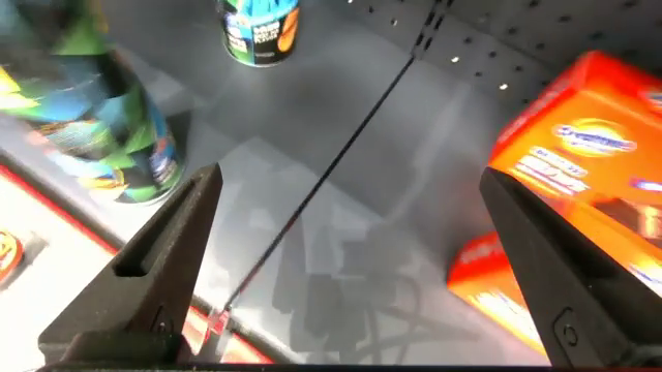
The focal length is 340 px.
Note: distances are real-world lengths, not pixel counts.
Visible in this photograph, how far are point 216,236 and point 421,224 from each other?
15.4 centimetres

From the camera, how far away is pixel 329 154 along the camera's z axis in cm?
28.3

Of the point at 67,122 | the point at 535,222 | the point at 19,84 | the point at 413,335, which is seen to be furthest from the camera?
the point at 413,335

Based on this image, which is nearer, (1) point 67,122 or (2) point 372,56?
(1) point 67,122

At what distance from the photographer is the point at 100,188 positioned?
0.704ft

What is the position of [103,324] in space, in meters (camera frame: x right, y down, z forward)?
(-0.041, 0.026, 0.062)

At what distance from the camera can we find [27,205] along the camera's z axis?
24.0cm

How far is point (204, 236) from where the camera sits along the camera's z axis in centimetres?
10.3

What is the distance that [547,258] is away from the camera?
8.3 centimetres

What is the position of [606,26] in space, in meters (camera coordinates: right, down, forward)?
(0.202, -0.116, 0.245)

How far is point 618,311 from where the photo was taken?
0.215 ft

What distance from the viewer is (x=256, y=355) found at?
208 mm

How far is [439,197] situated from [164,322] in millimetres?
239

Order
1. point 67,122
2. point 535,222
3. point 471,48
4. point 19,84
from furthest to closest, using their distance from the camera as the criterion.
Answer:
point 471,48, point 67,122, point 19,84, point 535,222

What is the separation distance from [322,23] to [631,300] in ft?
1.128

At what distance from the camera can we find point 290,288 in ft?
0.754

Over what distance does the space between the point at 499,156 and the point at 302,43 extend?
0.695ft

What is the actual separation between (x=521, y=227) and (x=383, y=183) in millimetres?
184

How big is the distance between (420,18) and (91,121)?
27.6 cm

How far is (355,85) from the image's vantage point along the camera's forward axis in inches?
12.66

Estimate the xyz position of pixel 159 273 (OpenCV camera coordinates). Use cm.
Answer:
(-3.7, 1.9, 7.4)

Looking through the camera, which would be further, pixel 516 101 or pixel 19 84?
pixel 516 101

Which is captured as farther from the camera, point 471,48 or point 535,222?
point 471,48
